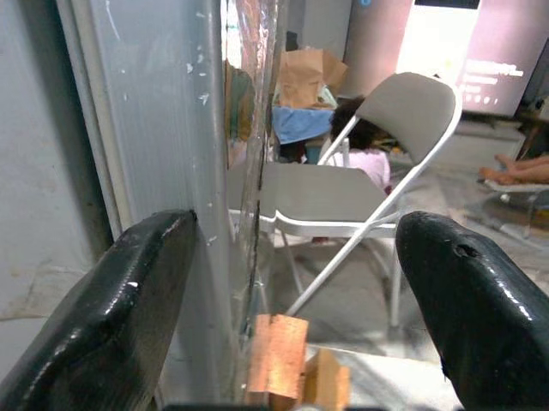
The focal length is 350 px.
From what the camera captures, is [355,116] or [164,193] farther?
[355,116]

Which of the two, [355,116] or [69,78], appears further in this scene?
[355,116]

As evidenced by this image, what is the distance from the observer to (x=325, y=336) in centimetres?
104.7

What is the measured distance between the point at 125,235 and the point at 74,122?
0.127 ft

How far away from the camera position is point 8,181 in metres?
0.09

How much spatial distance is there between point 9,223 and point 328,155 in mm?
1113

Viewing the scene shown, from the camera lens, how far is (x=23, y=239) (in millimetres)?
102

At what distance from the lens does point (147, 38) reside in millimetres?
79

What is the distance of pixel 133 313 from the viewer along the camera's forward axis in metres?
0.06

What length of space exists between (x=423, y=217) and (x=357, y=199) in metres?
0.90

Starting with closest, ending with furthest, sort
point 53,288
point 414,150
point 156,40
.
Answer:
1. point 156,40
2. point 53,288
3. point 414,150

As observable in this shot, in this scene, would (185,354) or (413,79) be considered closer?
(185,354)

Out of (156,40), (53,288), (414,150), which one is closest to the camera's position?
(156,40)

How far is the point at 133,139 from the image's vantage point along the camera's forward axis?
0.09m

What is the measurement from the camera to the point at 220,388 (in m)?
0.14

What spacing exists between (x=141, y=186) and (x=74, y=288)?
3.8 cm

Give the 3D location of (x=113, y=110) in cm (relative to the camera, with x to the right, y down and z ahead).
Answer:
(-4.1, -2.5, 8.8)

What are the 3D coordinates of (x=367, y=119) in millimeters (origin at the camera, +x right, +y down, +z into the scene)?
(285, -274, 1078)

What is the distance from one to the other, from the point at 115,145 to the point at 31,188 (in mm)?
28

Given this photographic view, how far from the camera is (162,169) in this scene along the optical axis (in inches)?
3.70

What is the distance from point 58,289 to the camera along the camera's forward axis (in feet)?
0.35

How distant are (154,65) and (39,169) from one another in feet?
0.14

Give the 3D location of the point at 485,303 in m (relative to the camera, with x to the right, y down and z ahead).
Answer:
(0.039, 0.018, 0.064)
